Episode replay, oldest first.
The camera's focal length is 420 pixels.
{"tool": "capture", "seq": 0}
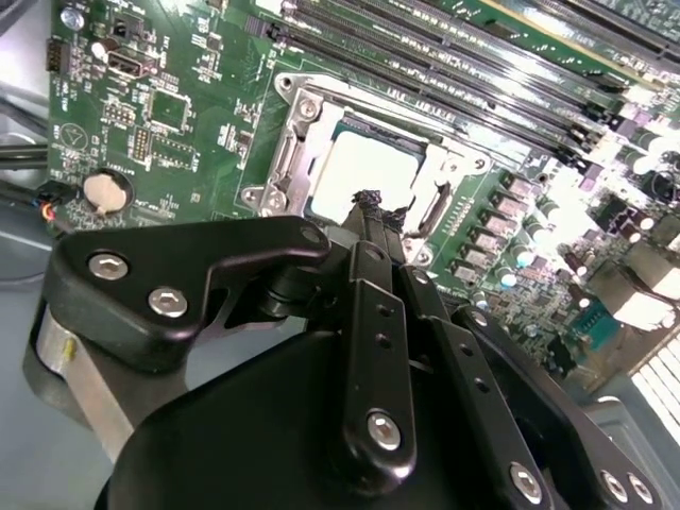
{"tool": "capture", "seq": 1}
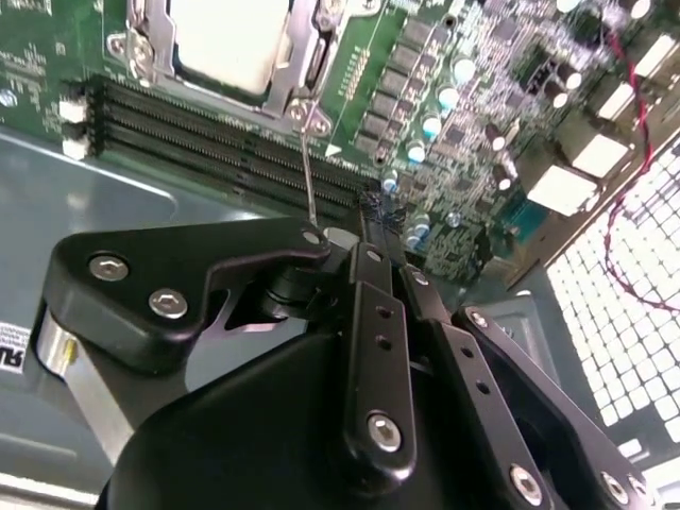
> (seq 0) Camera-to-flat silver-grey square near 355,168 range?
18.9 cm
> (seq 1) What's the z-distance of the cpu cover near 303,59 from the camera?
17.1 cm
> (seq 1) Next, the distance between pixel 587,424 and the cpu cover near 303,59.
15.8 cm
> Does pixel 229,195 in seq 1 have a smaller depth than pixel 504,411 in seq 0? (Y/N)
N
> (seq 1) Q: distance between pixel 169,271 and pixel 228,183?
15.1 cm
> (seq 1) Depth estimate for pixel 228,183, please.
22.0 cm
